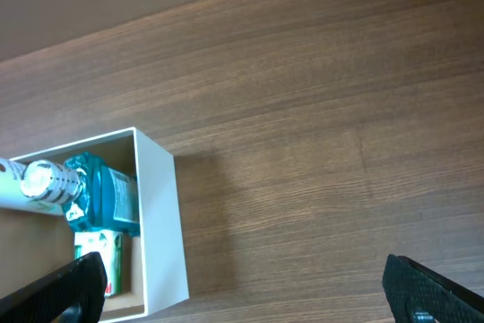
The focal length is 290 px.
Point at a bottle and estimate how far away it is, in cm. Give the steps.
Pixel: (91, 189)
Edges: (78, 232), (83, 153)
Size in the image = sqrt((83 - 78)**2 + (232 - 153)**2) = 79 px
Real size ~ 7.3 cm
Distance = focal length * real size / size in the image = 290 * 7.3 / 79 = 26.8 cm
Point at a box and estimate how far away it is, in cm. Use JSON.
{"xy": [24, 238], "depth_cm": 35.2}
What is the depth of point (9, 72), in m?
0.51
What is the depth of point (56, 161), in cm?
33.8
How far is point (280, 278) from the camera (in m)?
0.34
